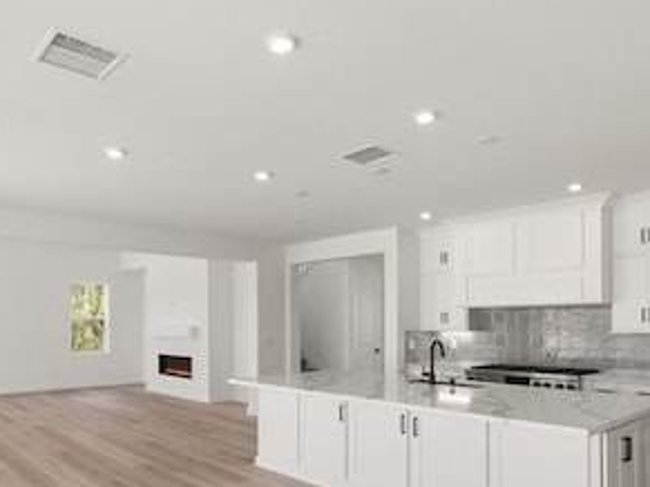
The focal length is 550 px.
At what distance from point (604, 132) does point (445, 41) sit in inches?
71.3

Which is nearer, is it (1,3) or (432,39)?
(1,3)

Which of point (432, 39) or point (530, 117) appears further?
point (530, 117)

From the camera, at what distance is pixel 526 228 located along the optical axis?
608cm

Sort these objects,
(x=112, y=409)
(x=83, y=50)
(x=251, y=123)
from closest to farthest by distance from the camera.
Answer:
1. (x=83, y=50)
2. (x=251, y=123)
3. (x=112, y=409)

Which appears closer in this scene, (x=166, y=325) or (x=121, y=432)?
(x=121, y=432)

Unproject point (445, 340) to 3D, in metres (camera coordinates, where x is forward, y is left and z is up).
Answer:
(7.11, -1.49, -1.30)

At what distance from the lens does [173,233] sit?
708cm

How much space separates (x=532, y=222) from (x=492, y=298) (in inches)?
34.8

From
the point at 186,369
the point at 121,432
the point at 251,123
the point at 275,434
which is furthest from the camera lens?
the point at 186,369

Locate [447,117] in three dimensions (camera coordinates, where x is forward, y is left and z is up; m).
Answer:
(3.54, -0.70, 0.71)

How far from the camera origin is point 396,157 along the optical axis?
4300mm

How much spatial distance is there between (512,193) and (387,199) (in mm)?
1157

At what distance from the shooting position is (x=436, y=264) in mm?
7086

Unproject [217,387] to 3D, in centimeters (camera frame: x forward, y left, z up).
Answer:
(868, 182, -244)

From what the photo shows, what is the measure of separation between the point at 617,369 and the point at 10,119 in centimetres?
586

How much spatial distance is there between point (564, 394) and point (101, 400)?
24.3ft

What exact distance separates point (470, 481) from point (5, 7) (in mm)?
3317

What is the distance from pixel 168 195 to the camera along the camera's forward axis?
17.0 feet

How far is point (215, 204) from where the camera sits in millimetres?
5669

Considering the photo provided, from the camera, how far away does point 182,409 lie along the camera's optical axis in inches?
309

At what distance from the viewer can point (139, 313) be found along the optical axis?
11.3 meters

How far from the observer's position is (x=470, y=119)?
3596 millimetres
